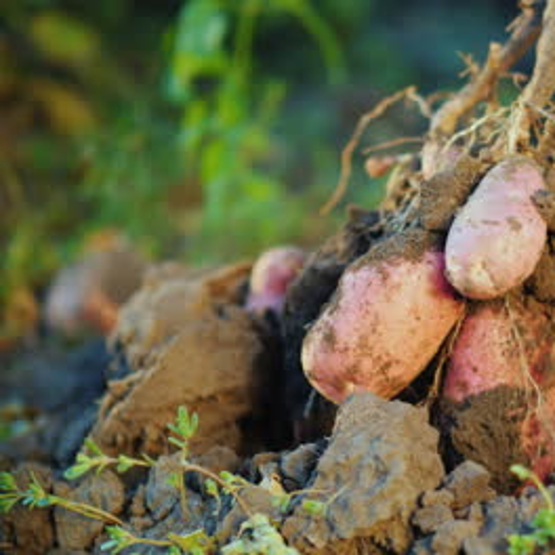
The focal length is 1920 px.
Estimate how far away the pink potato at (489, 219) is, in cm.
78.2
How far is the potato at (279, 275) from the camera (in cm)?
90.1
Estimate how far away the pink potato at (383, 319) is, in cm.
79.9
